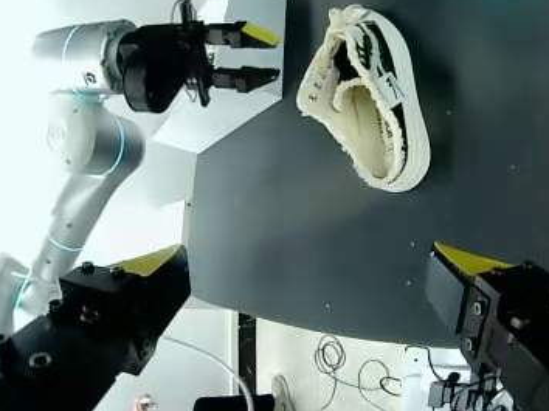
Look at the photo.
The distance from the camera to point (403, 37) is 0.35 metres.
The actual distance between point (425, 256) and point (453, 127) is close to 0.14 metres.
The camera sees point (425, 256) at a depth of 0.31 metres.
